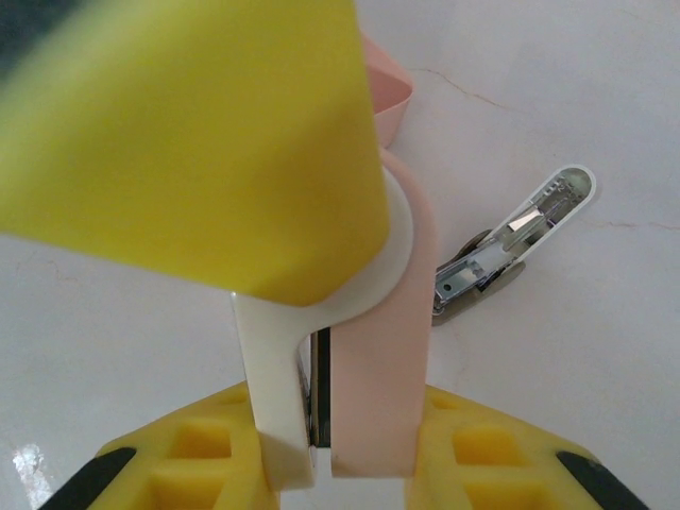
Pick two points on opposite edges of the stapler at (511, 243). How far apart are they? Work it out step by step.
Actual span ~ 2.2 cm
Edges: (498, 226), (524, 258)
Apparent span = sqrt((524 - 498)**2 + (258 - 226)**2) = 41 px
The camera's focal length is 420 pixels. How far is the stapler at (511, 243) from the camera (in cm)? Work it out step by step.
Distance from the camera = focal length * actual span / apparent span = 420 * 2.2 / 41 = 22.5 cm
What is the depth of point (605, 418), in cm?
20.4
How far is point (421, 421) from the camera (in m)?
0.07
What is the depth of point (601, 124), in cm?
31.6
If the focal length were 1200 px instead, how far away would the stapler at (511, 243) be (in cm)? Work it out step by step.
Distance from the camera = focal length * actual span / apparent span = 1200 * 2.2 / 41 = 64.4 cm
